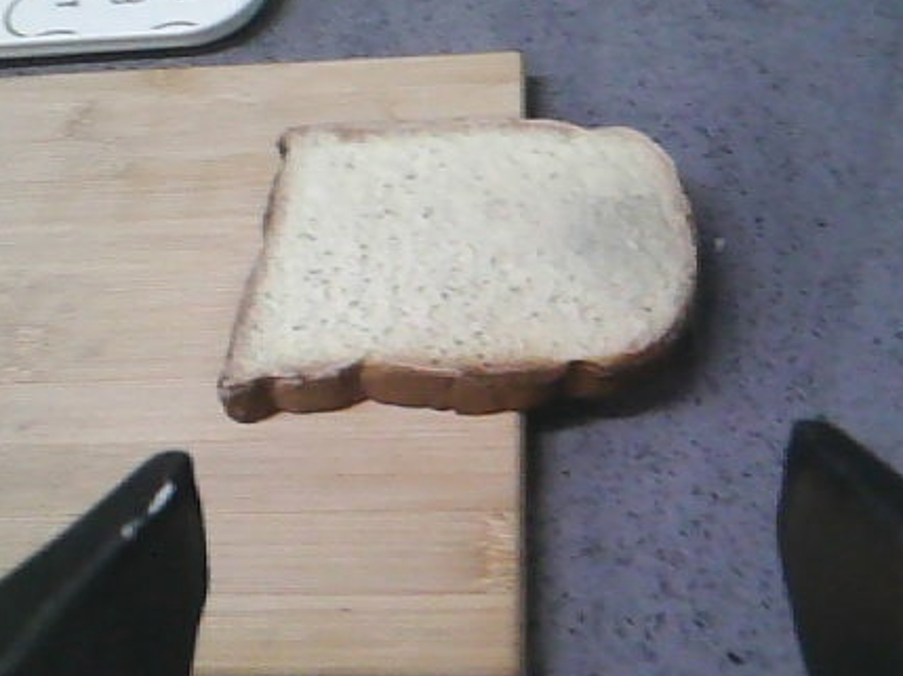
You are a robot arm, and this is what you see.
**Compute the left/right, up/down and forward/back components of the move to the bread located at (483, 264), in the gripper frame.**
0.3 cm left, 4.8 cm down, 19.2 cm forward

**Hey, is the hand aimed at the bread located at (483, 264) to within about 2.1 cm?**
nope

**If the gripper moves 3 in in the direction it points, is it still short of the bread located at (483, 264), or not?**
yep

